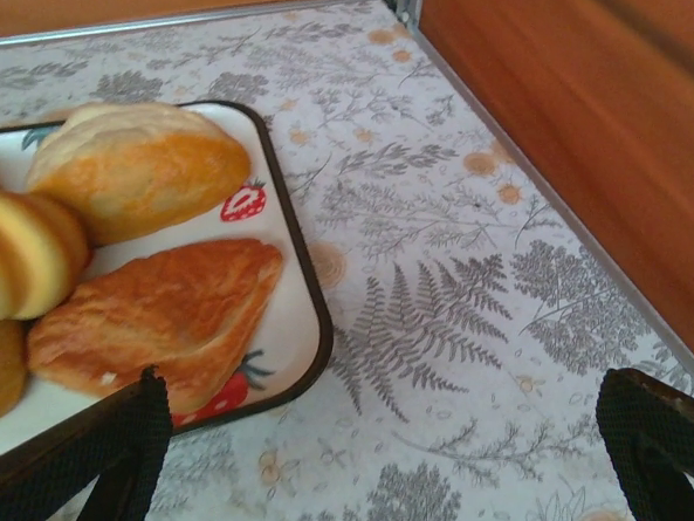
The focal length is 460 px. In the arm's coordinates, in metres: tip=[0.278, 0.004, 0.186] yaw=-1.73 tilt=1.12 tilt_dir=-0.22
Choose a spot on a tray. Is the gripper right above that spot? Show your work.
Tray: at (287, 357)
Spot straight below the gripper: (345, 510)
Offset right in the picture ≈ -0.038 m
Offset up in the picture ≈ 0.079 m
Picture right, in the arm's axes = (cos(yaw), sin(yaw)) = (cos(-1.73), sin(-1.73)) = (-0.159, -0.987)
Picture up, in the arm's axes = (-sin(yaw), cos(yaw)) = (0.987, -0.159)
Move = offset right × picture right + offset up × picture up = -0.038 × (-0.159, -0.987) + 0.079 × (0.987, -0.159) = (0.084, 0.025) m
Target = tip + move = (0.278, 0.004) + (0.084, 0.025) = (0.362, 0.029) m
Length of the move = √(0.084² + 0.025²) = 0.088 m
Lined up (within 0.02 m)? 0.088 ≥ 0.02, so no
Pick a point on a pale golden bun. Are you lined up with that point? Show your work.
Pale golden bun: at (138, 169)
Spot straight below the gripper: (345, 510)
Offset right in the picture ≈ -0.138 m
Offset up in the picture ≈ 0.176 m
Picture right, in the arm's axes = (cos(yaw), sin(yaw)) = (cos(-1.73), sin(-1.73)) = (-0.159, -0.987)
Picture up, in the arm's axes = (-sin(yaw), cos(yaw)) = (0.987, -0.159)
Move = offset right × picture right + offset up × picture up = -0.138 × (-0.159, -0.987) + 0.176 × (0.987, -0.159) = (0.196, 0.108) m
Target = tip + move = (0.278, 0.004) + (0.196, 0.108) = (0.474, 0.112) m
Length of the move = √(0.196² + 0.108²) = 0.224 m
Lined up (within 0.02 m)? 0.224 ≥ 0.02, so no
